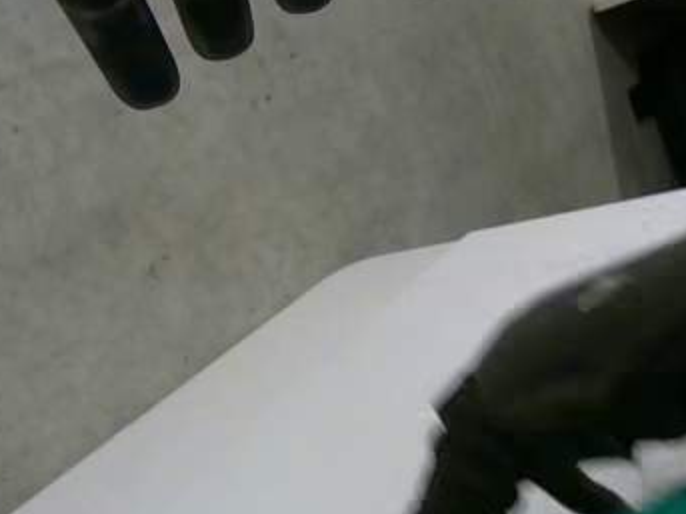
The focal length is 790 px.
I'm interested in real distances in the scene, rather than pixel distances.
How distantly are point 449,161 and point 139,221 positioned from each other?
527 mm

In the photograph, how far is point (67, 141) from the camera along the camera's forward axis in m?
0.718

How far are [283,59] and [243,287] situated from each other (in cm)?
27.7

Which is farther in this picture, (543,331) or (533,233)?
(533,233)

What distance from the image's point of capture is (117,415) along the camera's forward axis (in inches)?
27.97

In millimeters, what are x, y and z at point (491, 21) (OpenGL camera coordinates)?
(246, 391, -1292)

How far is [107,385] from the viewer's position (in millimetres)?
709

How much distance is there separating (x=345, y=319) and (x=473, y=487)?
0.523 meters

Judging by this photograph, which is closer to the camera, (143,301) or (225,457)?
(225,457)

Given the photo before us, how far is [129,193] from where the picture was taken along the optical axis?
29.68 inches

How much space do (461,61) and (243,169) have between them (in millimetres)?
497

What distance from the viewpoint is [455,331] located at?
1.908 feet

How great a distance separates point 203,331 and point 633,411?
0.636 metres

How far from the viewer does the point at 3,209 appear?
669 mm

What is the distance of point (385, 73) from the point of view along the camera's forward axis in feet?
3.480

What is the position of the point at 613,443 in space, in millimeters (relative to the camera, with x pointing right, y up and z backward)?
(70, -49, -196)

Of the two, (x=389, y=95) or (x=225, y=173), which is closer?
(x=225, y=173)

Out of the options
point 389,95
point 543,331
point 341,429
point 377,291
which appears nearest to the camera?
point 543,331

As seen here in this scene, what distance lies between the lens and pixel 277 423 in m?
0.565

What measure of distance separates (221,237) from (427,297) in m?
0.245

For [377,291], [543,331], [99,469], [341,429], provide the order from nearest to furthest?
1. [543,331]
2. [341,429]
3. [99,469]
4. [377,291]

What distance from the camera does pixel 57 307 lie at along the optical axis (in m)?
0.688

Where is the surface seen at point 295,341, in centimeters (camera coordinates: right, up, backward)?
(-4.2, -7.8, -73.3)
